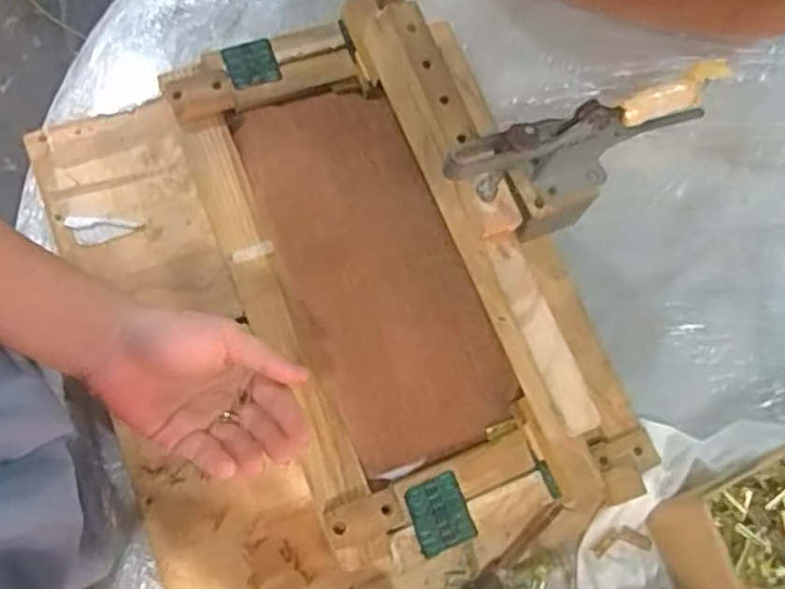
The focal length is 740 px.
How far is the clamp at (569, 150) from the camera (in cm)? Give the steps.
Edge pixels: (442, 165), (730, 69)
True span ≈ 25.2 cm
Span in the image = √((730 − 442)² + (165 − 69)²) = 304 px
Distance = focal length × true span / span in the image = 740 × 25.2 / 304 = 61.3 cm
